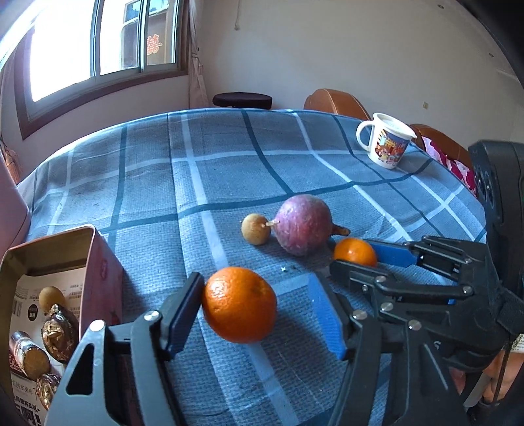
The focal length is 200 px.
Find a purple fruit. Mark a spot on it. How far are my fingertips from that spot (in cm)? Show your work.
Where the fingertips would meet: at (255, 276), depth ~ 13.1 cm
Purple fruit: at (301, 224), depth ~ 14.0 cm
Ahead = object depth - fingertip depth = 14.0 - 13.1 = 0.9 cm
Right of the fingertips ~ 3.3 cm
Down from the fingertips ~ -3.4 cm
Straight-line distance = sqrt(ahead**2 + right**2 + down**2) = sqrt(0.9**2 + 3.3**2 + (-3.4)**2) = 4.8 cm
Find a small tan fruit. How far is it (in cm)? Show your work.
Location: (255, 228)
Edge pixels: (241, 223), (269, 235)
Apparent size = sqrt((269 - 241)**2 + (235 - 223)**2) = 30 px
Actual size ~ 2.6 cm
Distance from the camera = focal length * actual size / apparent size = 200 * 2.6 / 30 = 17.3 cm
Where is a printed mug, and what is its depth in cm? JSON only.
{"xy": [386, 140], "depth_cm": 30.5}
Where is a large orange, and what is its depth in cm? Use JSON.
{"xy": [238, 304], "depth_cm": 9.3}
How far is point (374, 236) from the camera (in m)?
0.197
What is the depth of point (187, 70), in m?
1.584
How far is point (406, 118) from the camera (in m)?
1.787
